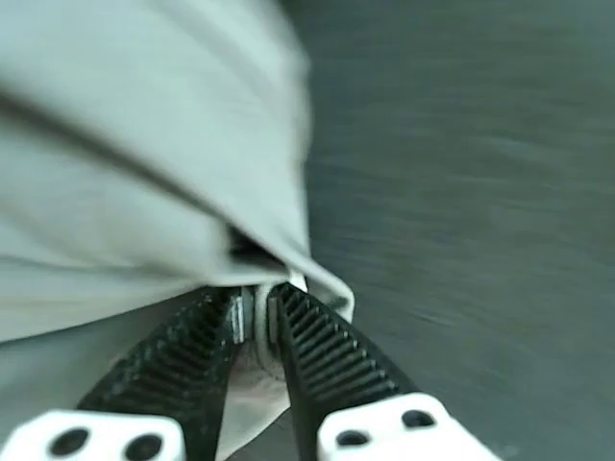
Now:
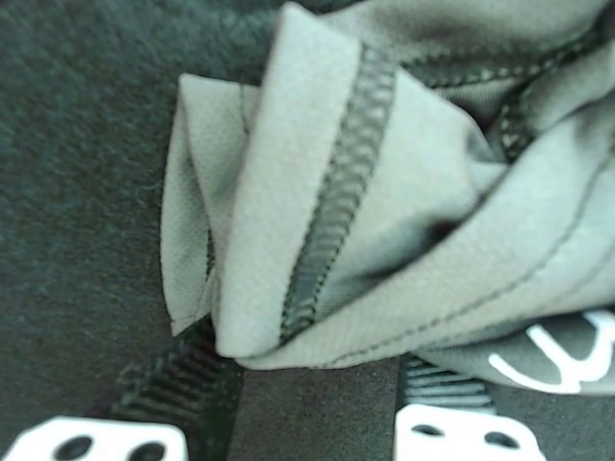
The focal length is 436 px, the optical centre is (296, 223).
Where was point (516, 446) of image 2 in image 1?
on the gripper
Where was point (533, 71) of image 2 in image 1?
out of view
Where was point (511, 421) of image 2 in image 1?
on the gripper
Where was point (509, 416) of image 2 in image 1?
on the gripper
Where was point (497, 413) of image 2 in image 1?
on the gripper
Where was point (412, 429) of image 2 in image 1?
on the gripper
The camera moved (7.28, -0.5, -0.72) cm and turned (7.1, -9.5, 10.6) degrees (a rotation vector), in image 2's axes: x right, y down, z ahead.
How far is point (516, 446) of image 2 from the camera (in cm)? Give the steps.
Same point in image 1: it moves with the camera, so can't triangulate
Depth ~ 7.3 cm
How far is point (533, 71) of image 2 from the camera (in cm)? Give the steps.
Same point in image 1: out of view, so can't triangulate
Depth ~ 8.7 cm
